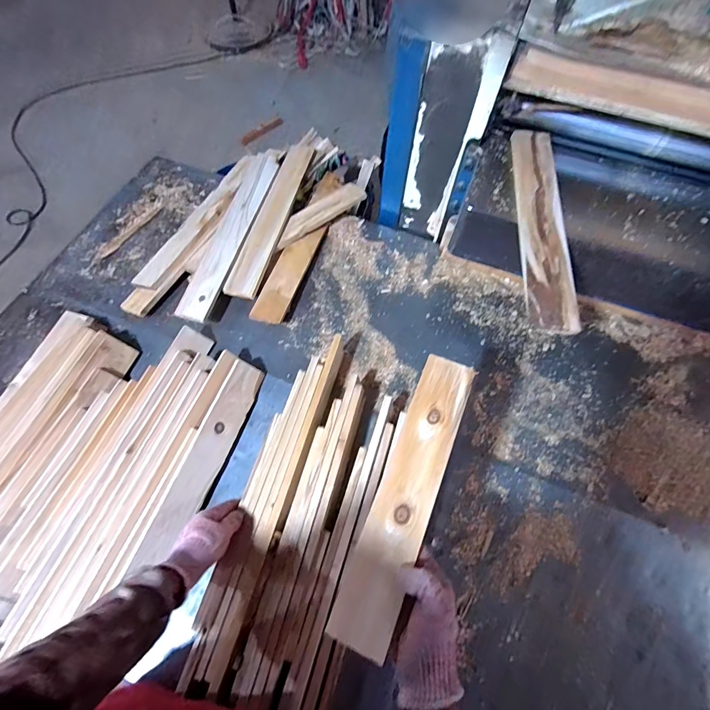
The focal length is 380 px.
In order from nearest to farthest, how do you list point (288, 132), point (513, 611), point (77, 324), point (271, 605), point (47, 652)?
point (47, 652) < point (271, 605) < point (513, 611) < point (77, 324) < point (288, 132)

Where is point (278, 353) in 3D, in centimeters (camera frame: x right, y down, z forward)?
(-16.4, -0.4, 80.7)

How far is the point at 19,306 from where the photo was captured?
830 mm

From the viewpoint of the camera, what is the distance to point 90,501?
616 millimetres

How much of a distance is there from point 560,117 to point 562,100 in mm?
73

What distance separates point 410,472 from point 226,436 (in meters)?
0.386

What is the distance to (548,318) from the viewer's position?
0.536 m

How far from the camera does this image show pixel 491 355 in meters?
0.809

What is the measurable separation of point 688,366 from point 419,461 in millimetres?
724

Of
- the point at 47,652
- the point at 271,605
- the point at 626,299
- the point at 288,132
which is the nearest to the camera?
the point at 47,652

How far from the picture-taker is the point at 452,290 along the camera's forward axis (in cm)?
87.9

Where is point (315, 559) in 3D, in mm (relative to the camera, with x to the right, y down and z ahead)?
(-61, 314, 578)

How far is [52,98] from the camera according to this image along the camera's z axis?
2.014m

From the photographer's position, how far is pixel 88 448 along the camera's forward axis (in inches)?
25.67

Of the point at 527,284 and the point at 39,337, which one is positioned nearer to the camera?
the point at 527,284

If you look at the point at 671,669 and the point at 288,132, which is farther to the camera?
the point at 288,132

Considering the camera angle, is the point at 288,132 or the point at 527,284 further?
the point at 288,132

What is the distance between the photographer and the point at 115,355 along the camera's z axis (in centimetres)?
74.8

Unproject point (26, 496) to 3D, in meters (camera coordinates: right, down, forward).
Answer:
(-0.537, 0.231, 0.616)

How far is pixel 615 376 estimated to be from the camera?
795 millimetres

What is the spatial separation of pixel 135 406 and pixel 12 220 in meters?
1.693

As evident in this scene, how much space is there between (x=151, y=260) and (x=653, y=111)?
0.985 meters

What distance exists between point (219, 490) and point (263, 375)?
228mm
